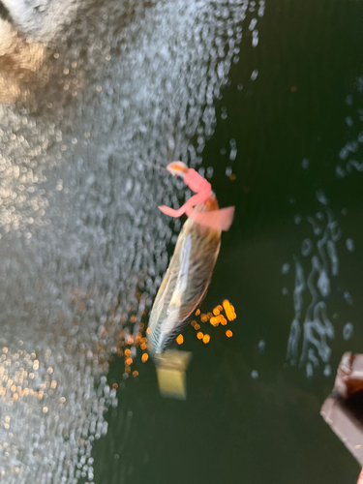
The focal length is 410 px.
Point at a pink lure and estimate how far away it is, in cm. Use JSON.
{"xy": [199, 197], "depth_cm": 26.6}
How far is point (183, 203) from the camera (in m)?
0.269
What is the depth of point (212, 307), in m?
0.264
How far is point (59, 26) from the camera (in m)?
0.293
